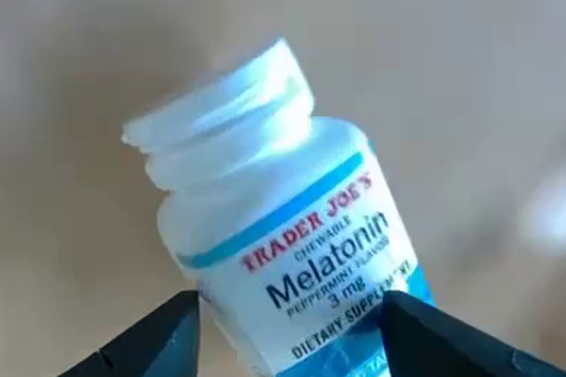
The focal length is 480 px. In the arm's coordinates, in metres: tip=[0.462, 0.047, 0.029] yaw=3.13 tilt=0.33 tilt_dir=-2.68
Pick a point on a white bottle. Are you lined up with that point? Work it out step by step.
White bottle: at (281, 224)
Spot straight below the gripper: (306, 320)
Gap right in the picture ~ -0.009 m
Gap up in the picture ~ 0.025 m
Picture right, in the arm's axes = (cos(yaw), sin(yaw)) = (cos(3.13), sin(3.13)) = (-1.000, 0.012)
Picture up, in the arm's axes = (-sin(yaw), cos(yaw)) = (-0.012, -1.000)
Move = gap right * picture right + gap up * picture up = -0.009 * (-1.000, 0.012) + 0.025 * (-0.012, -1.000) = (0.009, -0.025) m
New position = tip + move = (0.462, 0.047) + (0.009, -0.025) = (0.471, 0.022) m
Distance to move = sqrt(0.009**2 + (-0.025)**2) = 0.027 m
Lined up (within 0.02 m)? 0.027 >= 0.02, so no
